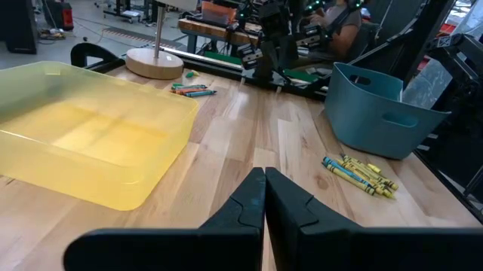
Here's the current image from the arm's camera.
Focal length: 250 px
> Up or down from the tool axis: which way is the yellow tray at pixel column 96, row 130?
Down.
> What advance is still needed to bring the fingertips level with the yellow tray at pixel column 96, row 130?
Approx. 24.8 cm.
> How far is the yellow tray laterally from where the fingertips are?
23.1 cm to the left.
